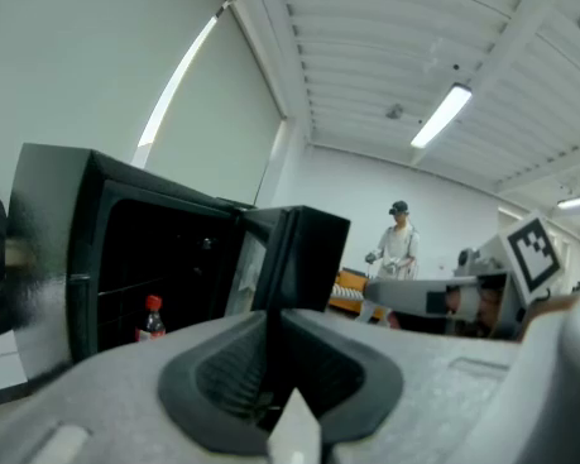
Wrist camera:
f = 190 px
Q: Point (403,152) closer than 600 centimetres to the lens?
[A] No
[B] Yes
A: B
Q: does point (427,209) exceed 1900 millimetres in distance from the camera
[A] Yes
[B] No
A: A
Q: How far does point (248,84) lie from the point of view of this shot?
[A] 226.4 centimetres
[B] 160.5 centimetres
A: B
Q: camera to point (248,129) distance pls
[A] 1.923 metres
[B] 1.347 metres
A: A
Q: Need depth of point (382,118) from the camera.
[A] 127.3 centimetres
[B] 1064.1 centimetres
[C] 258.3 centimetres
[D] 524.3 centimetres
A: C
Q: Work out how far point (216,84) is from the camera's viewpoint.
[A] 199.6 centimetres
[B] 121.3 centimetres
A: B
